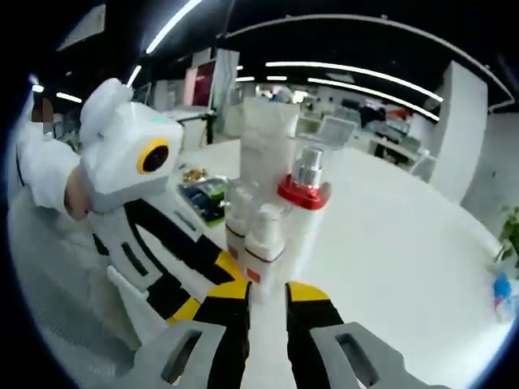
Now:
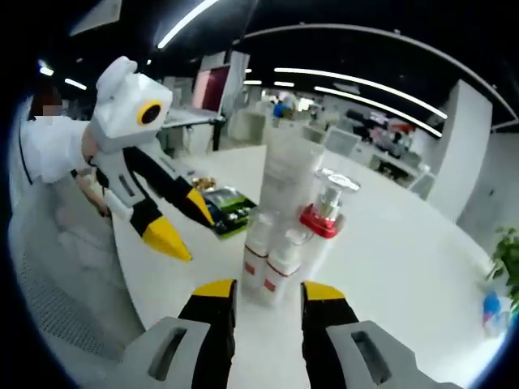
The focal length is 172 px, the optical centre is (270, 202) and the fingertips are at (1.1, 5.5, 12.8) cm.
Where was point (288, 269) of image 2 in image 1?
[270, 253]
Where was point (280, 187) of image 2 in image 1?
[257, 157]
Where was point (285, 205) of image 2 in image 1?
[263, 176]
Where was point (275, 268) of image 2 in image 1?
[255, 254]
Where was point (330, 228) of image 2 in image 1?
[314, 198]
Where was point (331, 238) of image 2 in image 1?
[317, 209]
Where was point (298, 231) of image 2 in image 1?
[277, 204]
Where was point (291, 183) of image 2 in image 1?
[267, 152]
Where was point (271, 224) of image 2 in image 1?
[250, 198]
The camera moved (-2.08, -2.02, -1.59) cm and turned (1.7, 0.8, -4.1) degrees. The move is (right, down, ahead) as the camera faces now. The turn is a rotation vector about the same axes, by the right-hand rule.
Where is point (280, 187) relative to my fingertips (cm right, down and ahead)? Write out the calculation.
Match in image 1: (257, 157)
Lens distortion: small
Corrected for the turn = (257, 157) rotated by (-1.7, -0.8, 4.1) degrees = (258, 161)
Parallax in y = 161 - 187 = -26 px
Pixels from centre = 161 - 202 = -41 px
Depth = (focal length × move down - pixels from centre × move ahead) / parallax = (172 × (-2.02) - (-41) × (-1.59)) / (-26) = (-347.44 - 65.19) / (-26) = -412.63 / (-26) = 15.9 cm
Right of the camera = (x - centre x) × depth / focal length = (280 - 270) × 15.9 / 172 = 0.9 cm
Down from the camera = (y - centre y) × depth / focal length = (187 - 202) × 15.9 / 172 = -1.4 cm
Offset = (right, down, depth) - fingertips = (0.9, -1.4, 15.9) - (1.1, 5.5, 12.8) = (-0.2, -6.9, 3.1) cm
Between the fingers? no
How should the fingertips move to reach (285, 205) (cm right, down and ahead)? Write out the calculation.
Match in image 1: (263, 176)
Lens distortion: small
Corrected for the turn = (263, 176) rotated by (-1.7, -0.8, 4.1) degrees = (262, 181)
Parallax in y = 181 - 205 = -24 px
Pixels from centre = 181 - 202 = -21 px
Depth = (focal length × move down - pixels from centre × move ahead) / parallax = (172 × (-2.02) - (-21) × (-1.59)) / (-24) = (-347.44 - 33.39) / (-24) = -380.83 / (-24) = 15.9 cm
Right of the camera = (x - centre x) × depth / focal length = (285 - 270) × 15.9 / 172 = 1.4 cm
Down from the camera = (y - centre y) × depth / focal length = (205 - 202) × 15.9 / 172 = 0.3 cm
Offset = (right, down, depth) - fingertips = (1.4, 0.3, 15.9) - (1.1, 5.5, 12.8) = (0.3, -5.2, 3.1) cm
Between the fingers? no
